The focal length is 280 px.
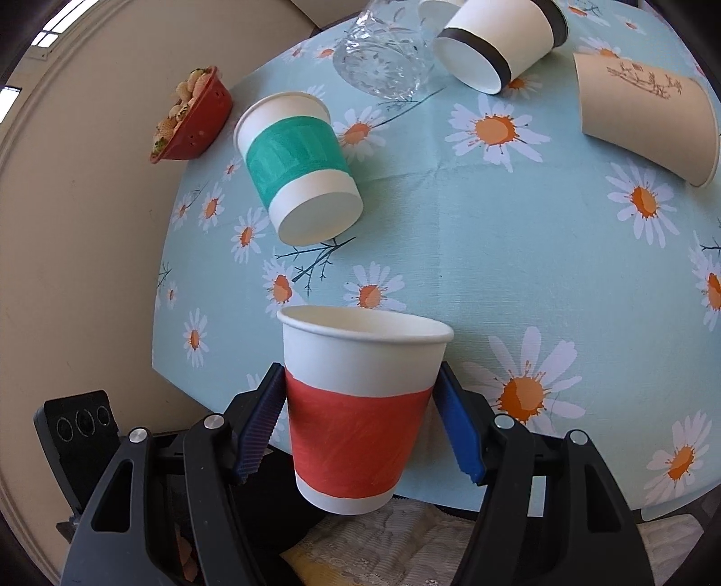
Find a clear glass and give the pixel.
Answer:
[387, 54]

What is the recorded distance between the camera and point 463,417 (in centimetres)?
8.2

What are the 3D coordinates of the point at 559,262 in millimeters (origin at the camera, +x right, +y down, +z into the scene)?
(103, -19, 113)

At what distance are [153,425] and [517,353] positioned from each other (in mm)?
813

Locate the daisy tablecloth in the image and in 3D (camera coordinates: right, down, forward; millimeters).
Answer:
(495, 225), at (75, -40, 132)

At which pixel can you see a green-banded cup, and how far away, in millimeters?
(297,166), 137 millimeters

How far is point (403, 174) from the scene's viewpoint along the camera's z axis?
16.5cm

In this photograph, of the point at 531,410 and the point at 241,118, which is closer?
the point at 531,410

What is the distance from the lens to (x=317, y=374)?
0.091 metres

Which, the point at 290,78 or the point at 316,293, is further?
the point at 290,78

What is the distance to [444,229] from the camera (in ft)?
0.484

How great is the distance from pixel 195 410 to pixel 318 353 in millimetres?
796

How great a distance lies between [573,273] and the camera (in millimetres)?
108

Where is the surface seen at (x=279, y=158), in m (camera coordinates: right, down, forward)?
(-0.044, -0.080, 0.139)

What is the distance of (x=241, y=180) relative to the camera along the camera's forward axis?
26.5cm

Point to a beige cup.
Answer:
[649,117]

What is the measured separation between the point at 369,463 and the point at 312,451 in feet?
0.077

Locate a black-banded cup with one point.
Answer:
(500, 40)

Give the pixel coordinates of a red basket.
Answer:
(194,117)

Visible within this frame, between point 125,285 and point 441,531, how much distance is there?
0.823m

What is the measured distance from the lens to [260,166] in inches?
5.76

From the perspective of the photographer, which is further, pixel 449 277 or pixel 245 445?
pixel 449 277

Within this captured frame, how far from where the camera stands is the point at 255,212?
0.240 m
